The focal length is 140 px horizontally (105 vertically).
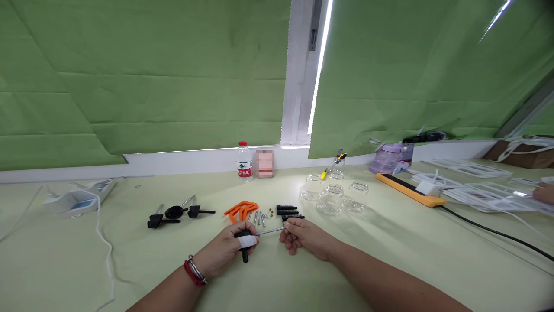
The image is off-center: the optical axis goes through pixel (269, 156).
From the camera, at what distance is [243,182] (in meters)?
0.60

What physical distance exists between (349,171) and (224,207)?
0.62m

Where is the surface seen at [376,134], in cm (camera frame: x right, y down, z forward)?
(55.5, -15.0, 71.7)

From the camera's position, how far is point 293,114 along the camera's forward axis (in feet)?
2.15

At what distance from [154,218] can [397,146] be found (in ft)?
3.06

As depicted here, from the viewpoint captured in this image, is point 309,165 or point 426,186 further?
point 309,165

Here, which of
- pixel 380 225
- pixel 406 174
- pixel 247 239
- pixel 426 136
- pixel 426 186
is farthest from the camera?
pixel 426 136

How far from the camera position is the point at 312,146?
671mm

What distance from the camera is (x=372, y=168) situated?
0.70 meters

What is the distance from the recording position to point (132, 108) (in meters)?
0.49

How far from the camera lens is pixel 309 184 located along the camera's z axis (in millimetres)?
566

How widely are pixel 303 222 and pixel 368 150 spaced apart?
0.67 m

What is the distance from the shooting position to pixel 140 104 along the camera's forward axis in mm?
488

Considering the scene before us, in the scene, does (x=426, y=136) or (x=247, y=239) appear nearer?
(x=247, y=239)

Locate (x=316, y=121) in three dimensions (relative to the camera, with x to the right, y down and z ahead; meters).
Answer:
(0.210, -0.203, 0.613)

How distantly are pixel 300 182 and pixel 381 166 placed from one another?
42.7cm

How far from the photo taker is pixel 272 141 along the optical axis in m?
0.66

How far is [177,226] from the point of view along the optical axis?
14.55 inches

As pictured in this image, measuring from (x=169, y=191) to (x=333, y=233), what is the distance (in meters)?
0.59

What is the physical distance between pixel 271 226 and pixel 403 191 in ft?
1.73

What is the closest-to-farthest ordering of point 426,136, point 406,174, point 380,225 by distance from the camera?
point 380,225 < point 406,174 < point 426,136

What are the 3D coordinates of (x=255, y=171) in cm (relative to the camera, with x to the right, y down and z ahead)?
(-6.3, 9.5, 62.3)
